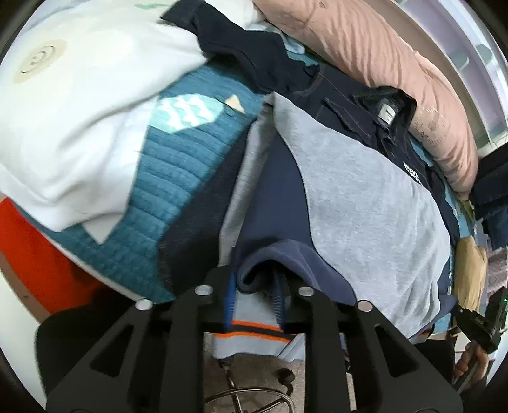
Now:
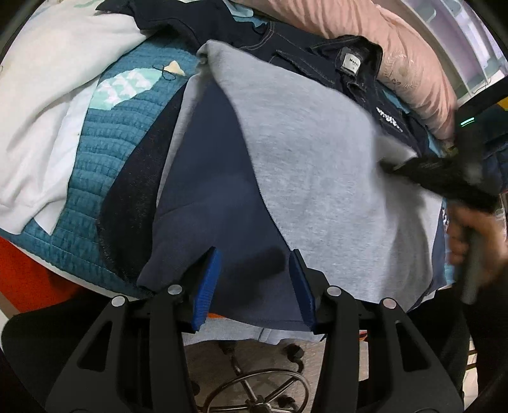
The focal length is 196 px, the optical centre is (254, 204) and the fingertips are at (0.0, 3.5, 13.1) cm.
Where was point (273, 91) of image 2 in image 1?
[328, 158]
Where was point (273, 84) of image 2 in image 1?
[328, 151]
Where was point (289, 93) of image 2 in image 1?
[340, 159]
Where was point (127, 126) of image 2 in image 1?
[191, 157]
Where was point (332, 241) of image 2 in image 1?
[360, 282]
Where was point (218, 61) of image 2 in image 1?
[286, 121]
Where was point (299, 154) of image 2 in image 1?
[344, 214]
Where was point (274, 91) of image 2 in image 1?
[330, 158]
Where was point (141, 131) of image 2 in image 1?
[205, 166]
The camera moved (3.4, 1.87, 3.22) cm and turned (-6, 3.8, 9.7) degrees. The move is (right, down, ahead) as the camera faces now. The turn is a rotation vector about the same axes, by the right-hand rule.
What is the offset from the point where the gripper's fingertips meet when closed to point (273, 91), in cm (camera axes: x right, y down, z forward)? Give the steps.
Match in image 1: (328, 158)
Lens distortion: too large to triangulate
Estimated depth ≈ 15.2 cm
Right of the camera ≈ 1.7 cm
Down from the camera ≈ -10.0 cm
From the fingertips = (right, down, depth) − fingertips = (1.7, -10.0, 15.2) − (0.0, 3.5, 13.1) = (1.7, -13.5, 2.1) cm
Between the fingers? no
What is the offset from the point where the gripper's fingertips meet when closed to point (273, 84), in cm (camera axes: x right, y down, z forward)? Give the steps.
Match in image 1: (328, 151)
Lens distortion: too large to triangulate
Estimated depth ≈ 15.2 cm
Right of the camera ≈ 1.7 cm
Down from the camera ≈ -10.8 cm
From the fingertips = (right, down, depth) − fingertips = (1.7, -10.8, 15.2) − (0.0, 3.5, 13.1) = (1.7, -14.3, 2.1) cm
Between the fingers? no
